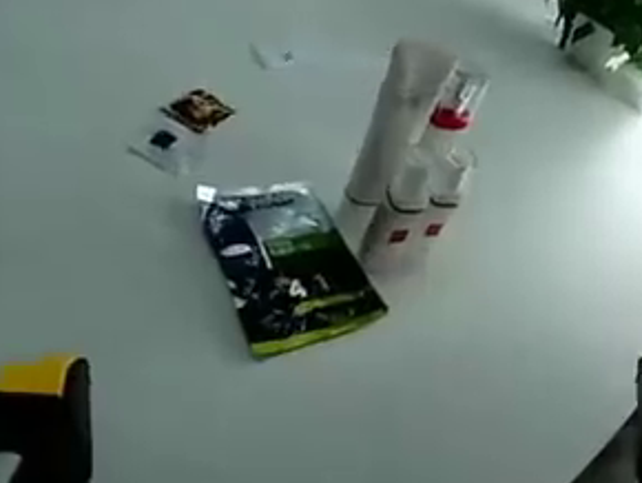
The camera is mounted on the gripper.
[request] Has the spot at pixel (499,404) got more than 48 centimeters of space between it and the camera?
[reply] No
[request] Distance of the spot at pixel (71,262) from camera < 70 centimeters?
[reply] Yes
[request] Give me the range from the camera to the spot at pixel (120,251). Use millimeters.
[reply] 350 millimeters
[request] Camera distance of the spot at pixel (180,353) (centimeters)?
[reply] 31.3 centimeters
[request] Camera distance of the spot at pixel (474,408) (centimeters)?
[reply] 33.8 centimeters
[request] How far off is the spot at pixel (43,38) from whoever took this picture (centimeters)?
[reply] 49.3 centimeters
